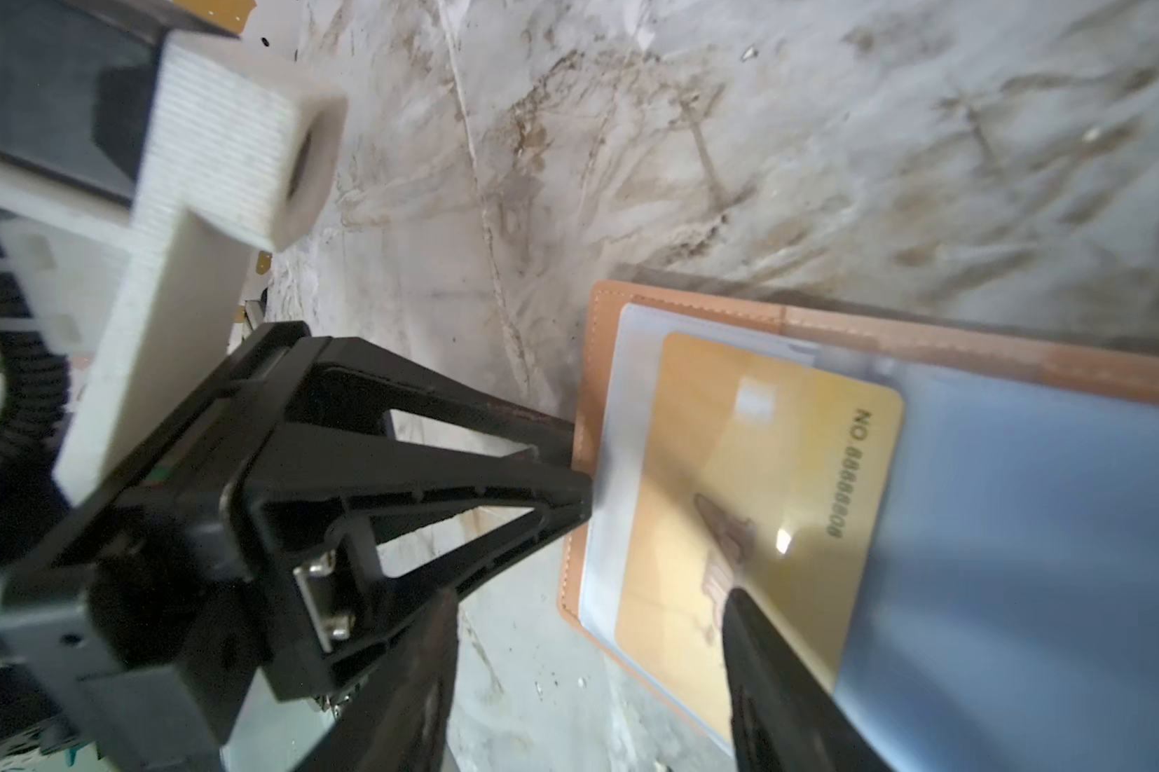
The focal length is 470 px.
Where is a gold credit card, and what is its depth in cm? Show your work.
Position in the image: (770, 440)
Endpoints: (699, 717), (787, 362)
Size in pixels = √((787 − 699)² + (717 − 362)²) = 366 px
Real size ≈ 8.8 cm
Depth = focal length × real size / size in pixels = 470 × 8.8 / 366 = 11.3 cm
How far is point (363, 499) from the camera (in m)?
0.104
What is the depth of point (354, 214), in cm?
29.8
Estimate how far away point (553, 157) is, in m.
0.167
